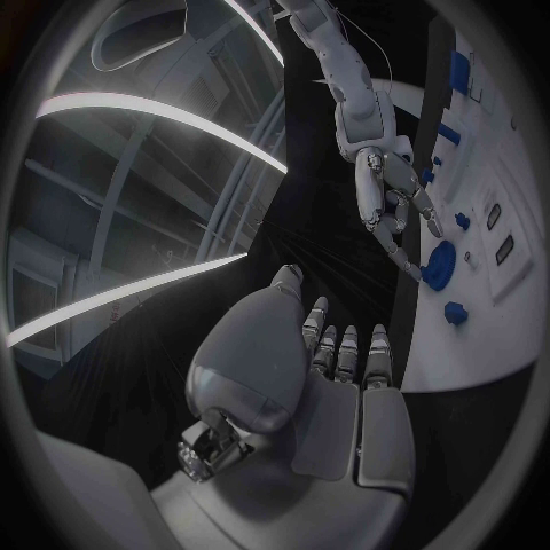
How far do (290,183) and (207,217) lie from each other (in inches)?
56.78

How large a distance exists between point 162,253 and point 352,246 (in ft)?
8.462

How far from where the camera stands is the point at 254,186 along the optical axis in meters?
3.034

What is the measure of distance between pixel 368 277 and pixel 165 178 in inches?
100.10

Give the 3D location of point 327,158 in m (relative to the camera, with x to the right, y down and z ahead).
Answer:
(0.494, -0.933, 1.344)

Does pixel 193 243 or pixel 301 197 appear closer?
pixel 301 197

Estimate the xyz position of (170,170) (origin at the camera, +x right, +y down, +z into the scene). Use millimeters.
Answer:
(-1527, -1206, 1725)

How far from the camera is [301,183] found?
1630 mm

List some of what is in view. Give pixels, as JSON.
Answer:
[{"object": "gear", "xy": [438, 266]}]

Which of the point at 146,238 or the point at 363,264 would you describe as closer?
the point at 363,264

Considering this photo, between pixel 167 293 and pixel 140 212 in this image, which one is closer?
pixel 167 293

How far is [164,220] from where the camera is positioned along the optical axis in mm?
1928

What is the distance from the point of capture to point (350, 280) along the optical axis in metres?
1.094

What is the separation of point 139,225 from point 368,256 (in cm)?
280.4

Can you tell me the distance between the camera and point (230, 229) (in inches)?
113.66

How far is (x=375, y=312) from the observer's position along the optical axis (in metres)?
0.924

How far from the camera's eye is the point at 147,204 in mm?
1669

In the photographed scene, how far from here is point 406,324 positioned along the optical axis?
0.793 feet
